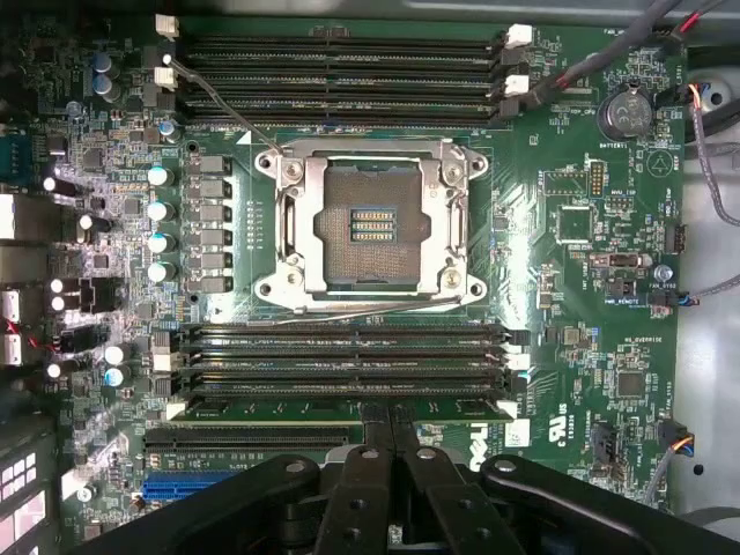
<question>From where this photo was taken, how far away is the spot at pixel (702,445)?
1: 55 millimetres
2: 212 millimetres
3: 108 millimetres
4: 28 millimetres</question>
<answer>2</answer>
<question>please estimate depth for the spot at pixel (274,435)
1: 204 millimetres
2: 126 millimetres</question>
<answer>1</answer>
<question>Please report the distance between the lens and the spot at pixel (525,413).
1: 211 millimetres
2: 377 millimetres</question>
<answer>1</answer>
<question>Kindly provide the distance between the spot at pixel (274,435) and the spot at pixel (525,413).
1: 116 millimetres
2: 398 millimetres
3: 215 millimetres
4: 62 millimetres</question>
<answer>1</answer>
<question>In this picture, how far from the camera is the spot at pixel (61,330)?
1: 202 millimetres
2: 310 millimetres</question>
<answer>1</answer>
